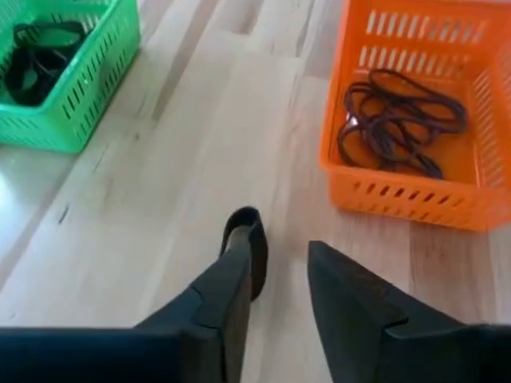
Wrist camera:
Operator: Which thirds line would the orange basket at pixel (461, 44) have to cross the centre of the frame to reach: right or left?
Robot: left
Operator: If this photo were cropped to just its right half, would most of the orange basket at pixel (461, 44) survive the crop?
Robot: yes
